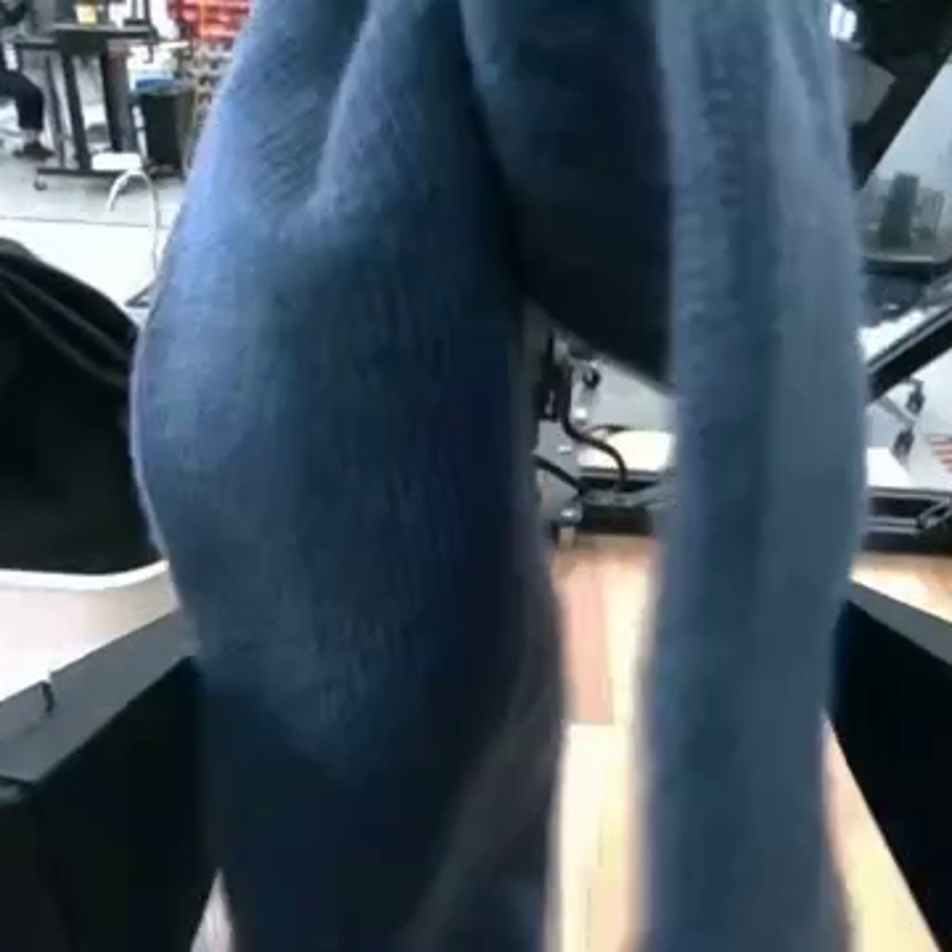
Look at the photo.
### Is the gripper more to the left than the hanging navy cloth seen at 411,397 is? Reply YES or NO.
NO

